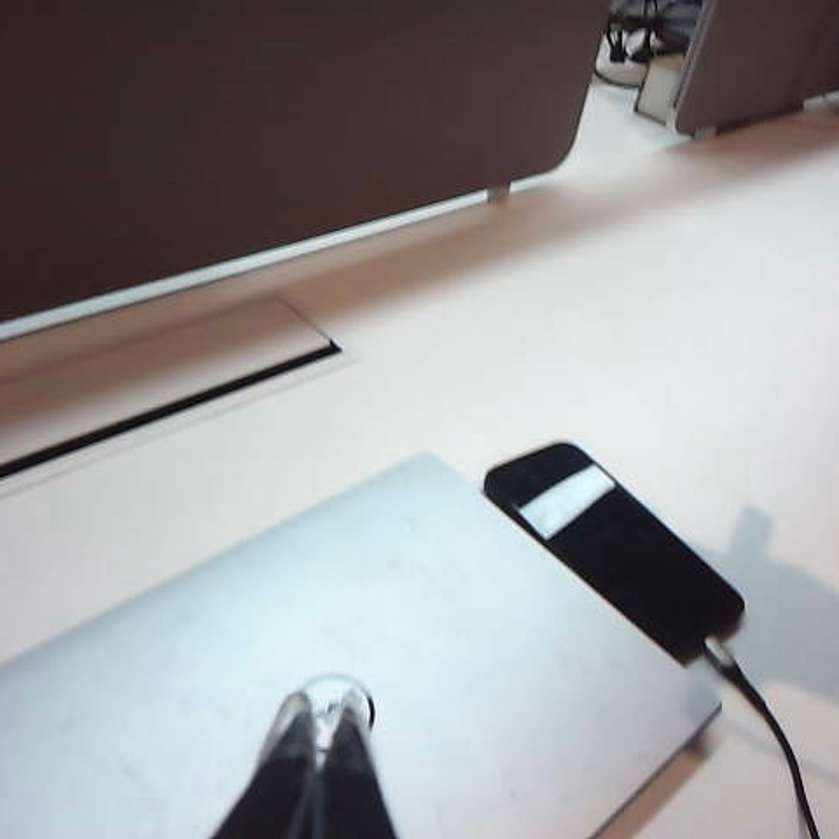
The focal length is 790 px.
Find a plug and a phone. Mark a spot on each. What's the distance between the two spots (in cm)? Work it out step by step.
Plug: at (728, 661), depth: about 43.9 cm
Phone: at (614, 544), depth: about 48.4 cm
Offset in the image plane: about 7.6 cm
Depth offset = 48.4 - 43.9 = 4.5 cm
Total distance = sqrt(offset in the image plane^2 + depth offset^2) = sqrt(7.6^2 + 4.5^2) = 8.8 cm
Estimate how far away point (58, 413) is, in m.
0.538
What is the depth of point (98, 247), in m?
0.581
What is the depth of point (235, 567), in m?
0.429
